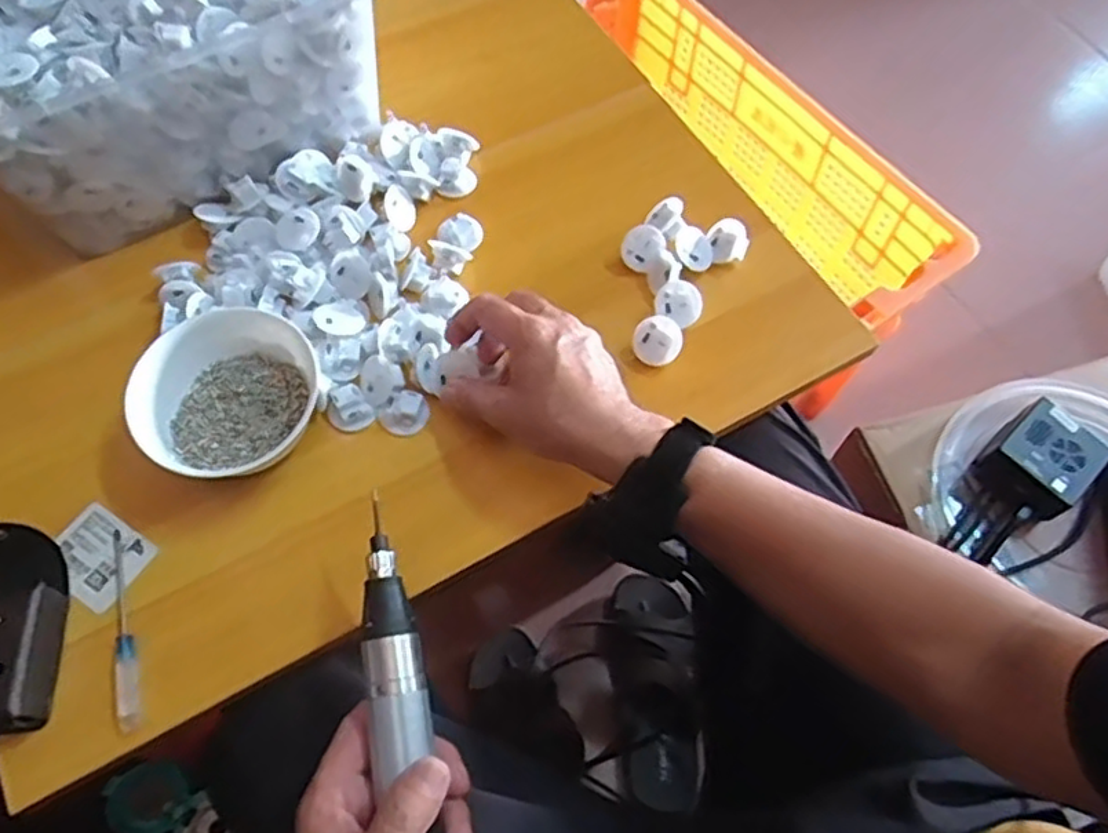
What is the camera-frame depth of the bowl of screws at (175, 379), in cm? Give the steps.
Opposite edges: (124, 392), (319, 392)
True size across the line of sight ≈ 12.8 cm
Size in the image = 319 - 124 = 195 px
Focal length ≈ 800 px
Depth = focal length × true size / size in the image = 800 × 12.8 / 195 = 52.5 cm
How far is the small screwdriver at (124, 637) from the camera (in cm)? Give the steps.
Opposite edges: (122, 537), (122, 730)
True size across the line of sight ≈ 11.5 cm
Size in the image = 730 - 537 = 193 px
Depth = focal length × true size / size in the image = 800 × 11.5 / 193 = 47.7 cm
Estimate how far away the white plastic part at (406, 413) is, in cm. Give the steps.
Opposite edges: (388, 432), (424, 396)
True size across the line of sight ≈ 3.5 cm
Size in the image = √((424 - 388)² + (432 - 396)²) = 51 px
Depth = focal length × true size / size in the image = 800 × 3.5 / 51 = 54.9 cm
